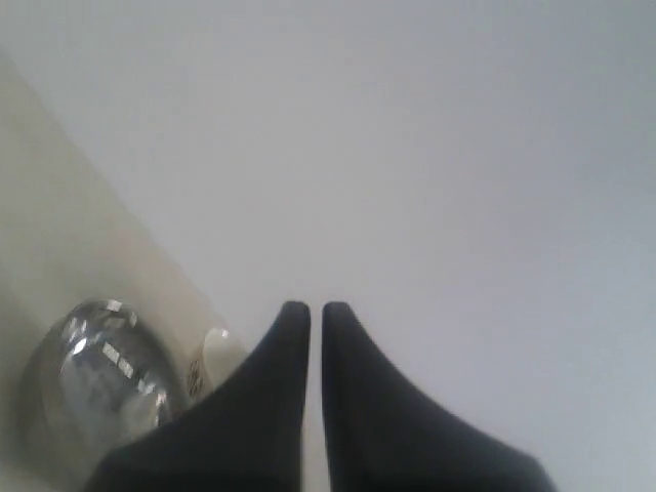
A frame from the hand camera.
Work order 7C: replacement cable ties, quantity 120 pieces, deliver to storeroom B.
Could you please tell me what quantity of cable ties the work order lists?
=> The work order lists 120 pieces.
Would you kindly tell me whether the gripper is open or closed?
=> Nearly closed, with a narrow gap
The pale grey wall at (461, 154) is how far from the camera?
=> Maybe 0.613 m.
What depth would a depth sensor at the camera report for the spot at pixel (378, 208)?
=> That's 0.648 m.
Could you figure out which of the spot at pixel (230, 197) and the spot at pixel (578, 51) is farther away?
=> the spot at pixel (230, 197)
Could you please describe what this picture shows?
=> A tilted, slightly blurry view shows two black gripper fingers at the bottom, with a shiny grey rounded object and a small pale object on a beige surface to the left, beside a large plain pale grey area.
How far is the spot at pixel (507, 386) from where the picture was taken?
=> It's roughly 0.727 m from the lens.
